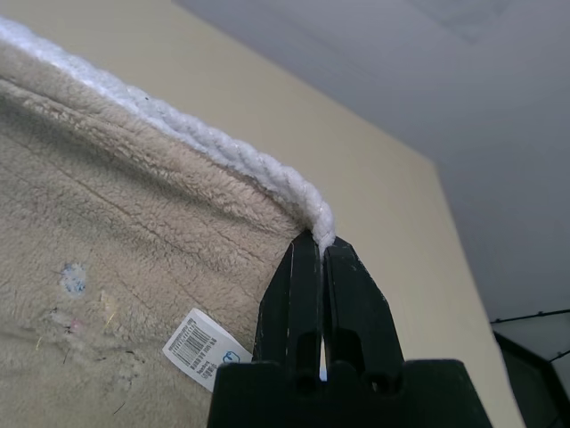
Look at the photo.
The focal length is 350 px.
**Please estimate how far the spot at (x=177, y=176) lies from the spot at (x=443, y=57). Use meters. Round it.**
1.16 meters.

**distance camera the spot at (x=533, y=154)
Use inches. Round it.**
47 inches.

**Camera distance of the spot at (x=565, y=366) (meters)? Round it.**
1.94 meters.

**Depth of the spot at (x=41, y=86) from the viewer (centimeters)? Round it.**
13 centimeters.

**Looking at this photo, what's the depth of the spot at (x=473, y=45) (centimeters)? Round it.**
102 centimeters.

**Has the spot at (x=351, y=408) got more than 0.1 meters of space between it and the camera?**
No.

